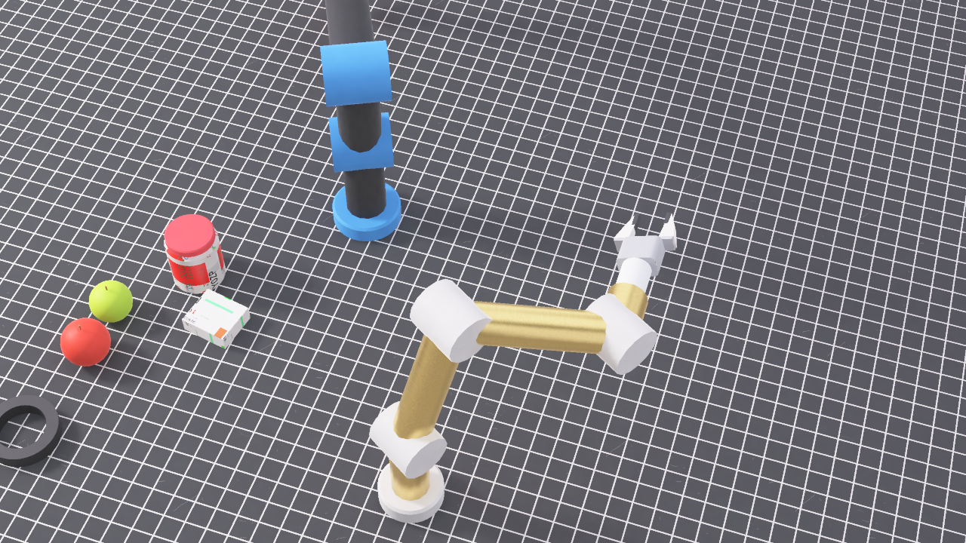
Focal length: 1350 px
camera to the box seen at (216,318) distance pls
[centimetres] A rough figure will do. ~216 cm
What is the distance between the camera and the jar seen at (194,253) in centimetres? A rough figure will do. ~214 cm
For my depth test, please say which of the point at (364,213) and the point at (877,32) is the farther object. The point at (877,32)
From the camera's point of view, which is nearer: the point at (182,220) or the point at (405,78)? The point at (182,220)
Kindly provide the distance between the jar seen at (194,253) and the box seen at (216,318). [centimetres] A rough figure will do. ~11 cm
Distance, the point at (939,396) to the point at (405,78) in centimetres? A rough figure will do. ~111 cm
